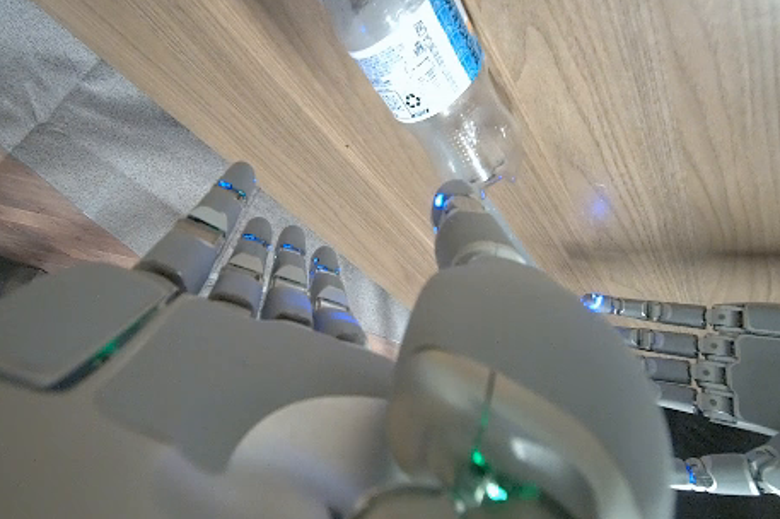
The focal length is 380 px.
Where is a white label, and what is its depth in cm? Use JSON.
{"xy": [424, 64], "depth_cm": 20.0}
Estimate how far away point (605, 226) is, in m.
0.35
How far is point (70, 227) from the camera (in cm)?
37.4
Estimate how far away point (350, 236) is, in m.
0.54
